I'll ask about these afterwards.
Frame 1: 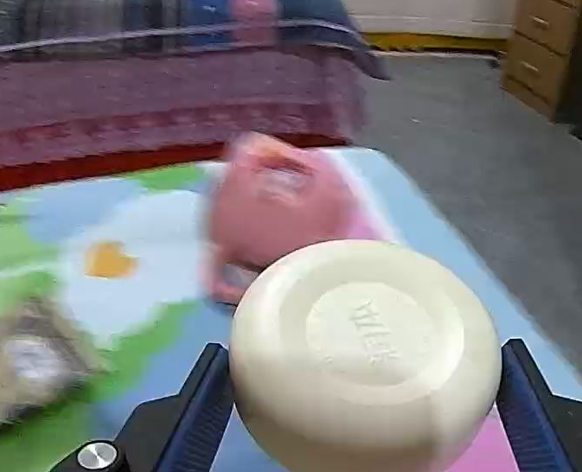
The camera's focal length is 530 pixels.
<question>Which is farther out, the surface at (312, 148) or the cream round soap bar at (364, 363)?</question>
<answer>surface at (312, 148)</answer>
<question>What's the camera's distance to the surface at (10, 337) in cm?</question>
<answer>25.7</answer>
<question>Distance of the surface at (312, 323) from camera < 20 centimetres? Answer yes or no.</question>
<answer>yes</answer>
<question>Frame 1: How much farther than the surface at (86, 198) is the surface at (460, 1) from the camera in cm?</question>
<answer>202.8</answer>
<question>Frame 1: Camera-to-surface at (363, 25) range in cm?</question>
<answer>241.0</answer>
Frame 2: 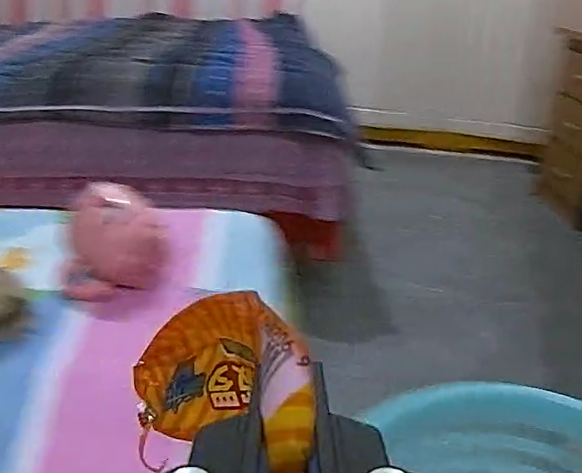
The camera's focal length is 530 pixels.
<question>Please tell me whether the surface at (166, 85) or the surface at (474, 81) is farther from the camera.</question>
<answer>surface at (474, 81)</answer>
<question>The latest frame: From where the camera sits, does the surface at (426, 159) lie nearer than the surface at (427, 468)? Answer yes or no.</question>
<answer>no</answer>
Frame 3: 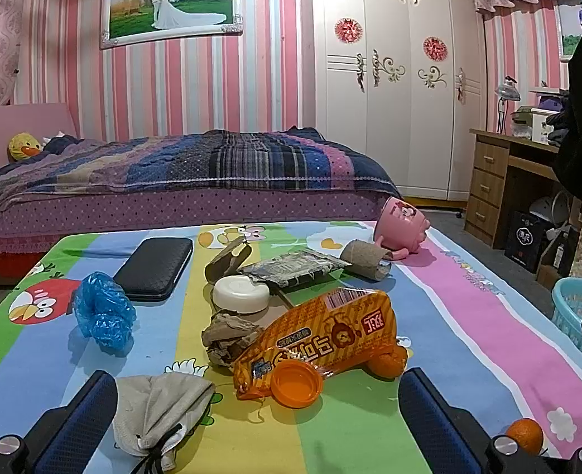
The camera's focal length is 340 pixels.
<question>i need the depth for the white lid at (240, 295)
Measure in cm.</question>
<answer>34.5</answer>
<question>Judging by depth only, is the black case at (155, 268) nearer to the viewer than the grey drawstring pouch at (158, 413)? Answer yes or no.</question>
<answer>no</answer>
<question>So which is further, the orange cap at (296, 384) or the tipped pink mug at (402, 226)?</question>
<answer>tipped pink mug</answer>
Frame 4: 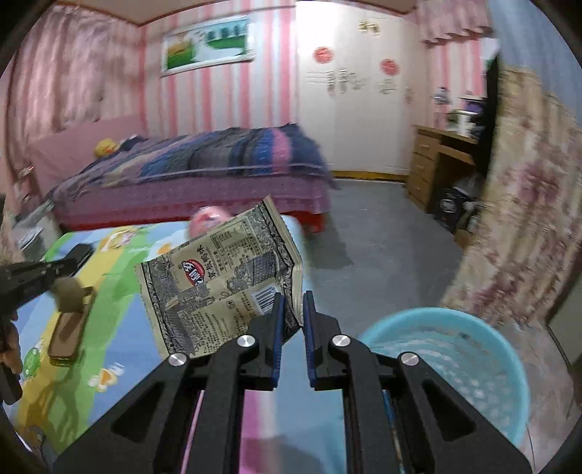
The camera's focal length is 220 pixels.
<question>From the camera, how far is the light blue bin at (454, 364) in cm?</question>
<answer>23.0</answer>
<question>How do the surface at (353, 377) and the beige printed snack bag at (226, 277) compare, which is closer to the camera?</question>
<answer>surface at (353, 377)</answer>
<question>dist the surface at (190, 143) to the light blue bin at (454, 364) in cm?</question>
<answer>188.1</answer>
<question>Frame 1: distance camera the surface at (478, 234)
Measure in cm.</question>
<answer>124.8</answer>
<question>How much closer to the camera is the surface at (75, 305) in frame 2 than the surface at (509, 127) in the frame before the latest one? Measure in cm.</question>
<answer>177.0</answer>
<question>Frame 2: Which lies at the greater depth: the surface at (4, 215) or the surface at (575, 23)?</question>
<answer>surface at (575, 23)</answer>
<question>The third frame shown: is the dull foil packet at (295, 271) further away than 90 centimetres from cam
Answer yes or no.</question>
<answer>no</answer>
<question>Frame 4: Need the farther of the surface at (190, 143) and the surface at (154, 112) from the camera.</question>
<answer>surface at (154, 112)</answer>
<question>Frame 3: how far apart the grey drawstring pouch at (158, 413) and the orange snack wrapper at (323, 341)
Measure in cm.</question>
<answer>14.3</answer>
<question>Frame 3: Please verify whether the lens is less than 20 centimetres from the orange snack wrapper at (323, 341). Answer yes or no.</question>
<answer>no</answer>
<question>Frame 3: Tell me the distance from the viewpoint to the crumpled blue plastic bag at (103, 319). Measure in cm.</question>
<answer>27.3</answer>
